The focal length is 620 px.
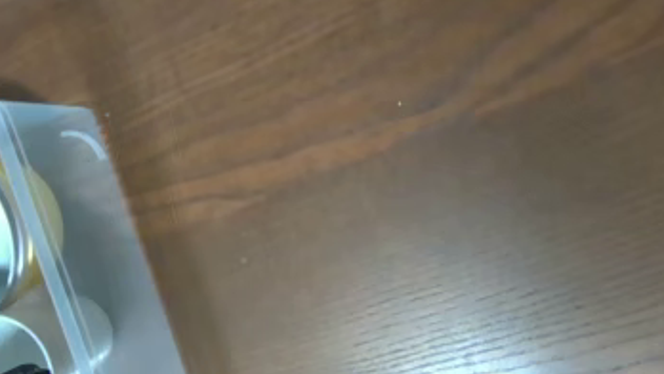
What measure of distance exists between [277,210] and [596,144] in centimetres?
19.5

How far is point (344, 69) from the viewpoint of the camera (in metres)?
0.374

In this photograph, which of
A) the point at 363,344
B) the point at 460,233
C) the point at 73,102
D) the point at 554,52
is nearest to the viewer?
the point at 554,52

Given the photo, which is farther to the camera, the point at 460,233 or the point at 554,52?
the point at 460,233

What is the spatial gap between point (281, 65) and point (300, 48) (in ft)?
0.053

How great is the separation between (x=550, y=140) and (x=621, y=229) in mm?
63

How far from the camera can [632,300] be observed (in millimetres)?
338

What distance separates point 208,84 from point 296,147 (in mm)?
72

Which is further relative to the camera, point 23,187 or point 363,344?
point 363,344

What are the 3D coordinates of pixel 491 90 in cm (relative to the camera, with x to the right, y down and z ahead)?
(9.0, -5.4, 34.8)

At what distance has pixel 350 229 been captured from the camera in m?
0.386

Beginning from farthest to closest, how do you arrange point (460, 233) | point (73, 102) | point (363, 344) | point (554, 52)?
point (73, 102)
point (363, 344)
point (460, 233)
point (554, 52)

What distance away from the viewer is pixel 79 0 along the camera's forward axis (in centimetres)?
42.7

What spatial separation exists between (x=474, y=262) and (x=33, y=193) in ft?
0.832

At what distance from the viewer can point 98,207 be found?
416 mm

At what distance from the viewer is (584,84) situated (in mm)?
332

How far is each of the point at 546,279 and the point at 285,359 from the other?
17.8cm

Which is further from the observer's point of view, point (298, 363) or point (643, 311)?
point (298, 363)

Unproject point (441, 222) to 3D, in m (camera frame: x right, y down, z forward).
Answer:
(0.065, 0.021, 0.367)

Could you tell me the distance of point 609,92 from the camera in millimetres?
328

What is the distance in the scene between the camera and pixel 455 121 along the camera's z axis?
35.7cm

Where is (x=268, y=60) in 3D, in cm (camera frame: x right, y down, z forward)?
(-3.9, -7.9, 38.9)

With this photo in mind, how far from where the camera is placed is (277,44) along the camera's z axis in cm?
38.5
